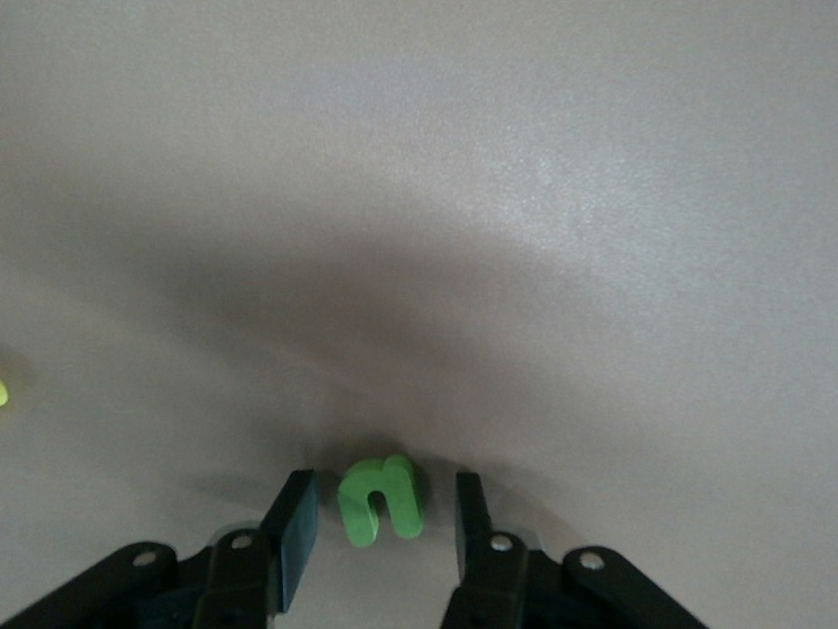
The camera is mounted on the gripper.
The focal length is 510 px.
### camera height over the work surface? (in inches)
5.8 inches

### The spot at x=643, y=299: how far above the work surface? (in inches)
0.0 inches

